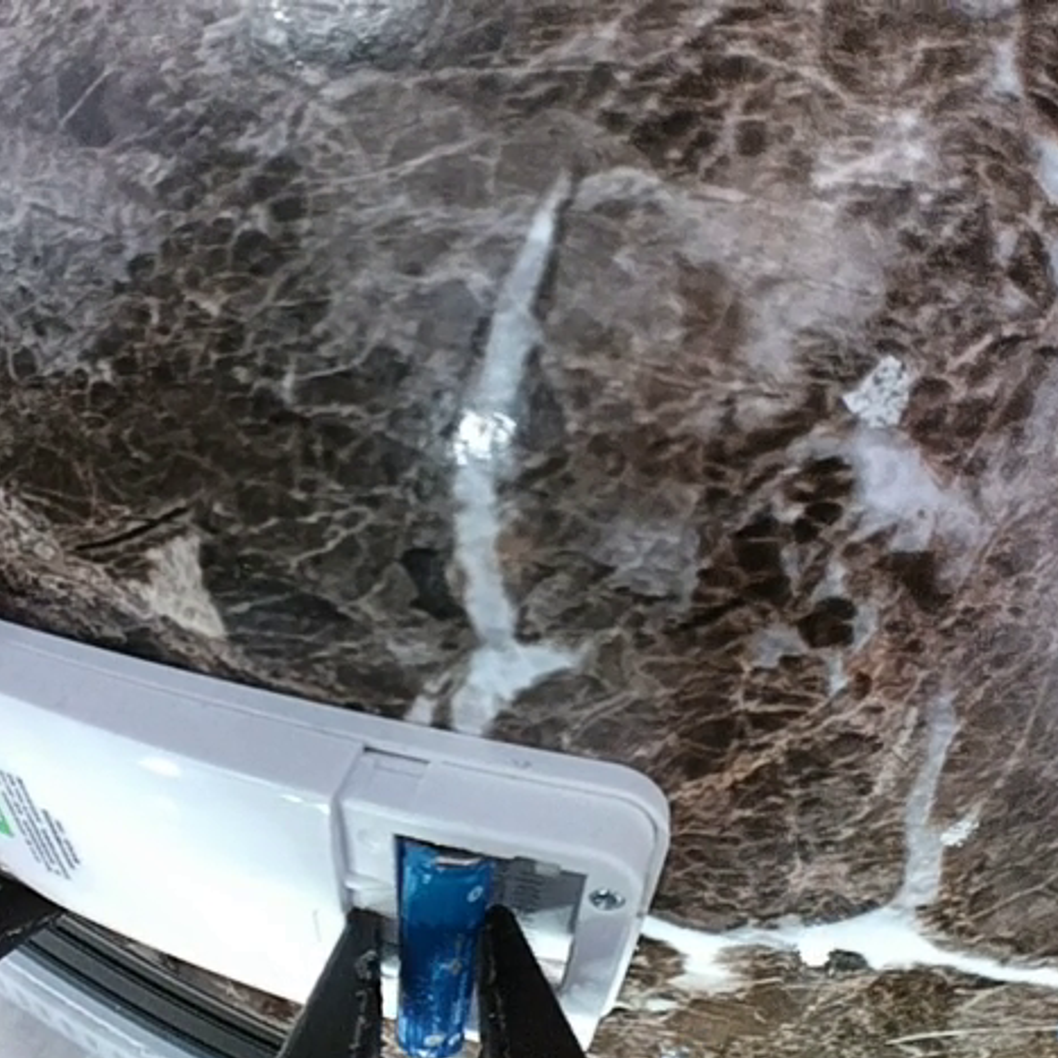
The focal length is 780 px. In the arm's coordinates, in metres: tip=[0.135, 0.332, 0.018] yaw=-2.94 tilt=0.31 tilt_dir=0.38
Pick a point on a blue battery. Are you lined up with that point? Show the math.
Blue battery: pixel (438, 939)
Going straight down, the gripper lands at: (453, 878)
Error right in the picture ≈ 0.003 m
Error up in the picture ≈ 0.012 m, after correcting for the viewing angle (in raw pixels, the point is below the landing spot)
Picture right, in the arm's axes = (cos(yaw), sin(yaw)) = (cos(-2.94), sin(-2.94)) = (-0.980, -0.200)
Picture up, in the arm's axes = (-sin(yaw), cos(yaw)) = (0.200, -0.980)
Move = error right × picture right + error up × picture up = 0.003 × (-0.980, -0.200) + 0.012 × (0.200, -0.980) = (-0.001, -0.012) m
Target = tip + move = (0.135, 0.332) + (-0.001, -0.012) = (0.134, 0.320) m
Distance to move = √((-0.001)² + (-0.012)²) = 0.012 m
Lined up (within 0.02 m)? 0.012 < 0.02, so yes
